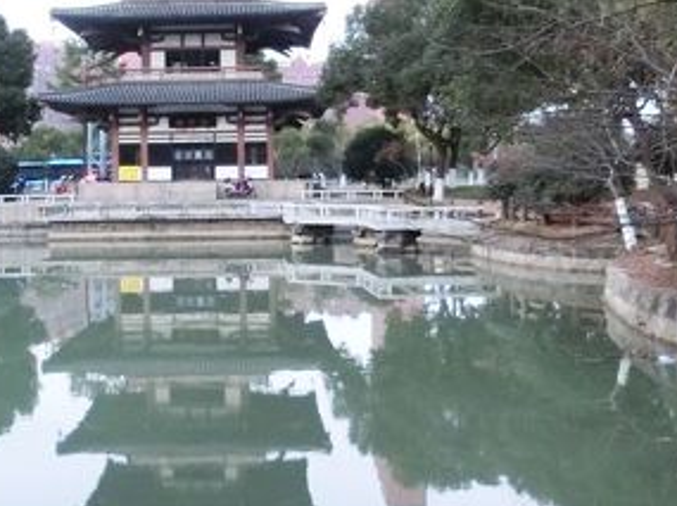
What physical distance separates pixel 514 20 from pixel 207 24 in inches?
587

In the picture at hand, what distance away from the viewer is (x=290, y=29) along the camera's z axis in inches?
1194

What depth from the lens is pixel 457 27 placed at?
703 inches

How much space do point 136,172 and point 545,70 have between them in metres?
17.5

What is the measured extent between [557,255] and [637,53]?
1319cm

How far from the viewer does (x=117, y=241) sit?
1065 inches

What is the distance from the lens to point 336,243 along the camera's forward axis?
27496 millimetres

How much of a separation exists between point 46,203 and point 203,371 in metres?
18.9

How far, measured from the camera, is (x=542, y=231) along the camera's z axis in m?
21.2

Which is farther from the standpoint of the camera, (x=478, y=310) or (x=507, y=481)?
(x=478, y=310)

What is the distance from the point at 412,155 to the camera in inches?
1709

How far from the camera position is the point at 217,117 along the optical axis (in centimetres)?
2965

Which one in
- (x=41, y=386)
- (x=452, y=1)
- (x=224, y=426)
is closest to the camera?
(x=224, y=426)

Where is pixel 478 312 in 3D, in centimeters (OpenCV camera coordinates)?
(187, 79, 1531)

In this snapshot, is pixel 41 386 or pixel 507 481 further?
pixel 41 386

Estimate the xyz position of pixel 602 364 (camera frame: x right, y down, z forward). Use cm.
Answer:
(253, 107, 1116)

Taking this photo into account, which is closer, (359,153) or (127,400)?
(127,400)

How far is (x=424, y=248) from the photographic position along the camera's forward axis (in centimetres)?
2538

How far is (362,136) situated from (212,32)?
13.0 m

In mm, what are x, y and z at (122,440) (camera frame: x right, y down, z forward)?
(-1627, 1411, 8234)

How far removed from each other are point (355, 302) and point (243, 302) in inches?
66.4

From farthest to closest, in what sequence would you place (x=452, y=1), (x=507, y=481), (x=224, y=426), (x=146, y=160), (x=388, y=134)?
(x=388, y=134)
(x=146, y=160)
(x=452, y=1)
(x=224, y=426)
(x=507, y=481)

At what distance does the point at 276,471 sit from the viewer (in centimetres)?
735
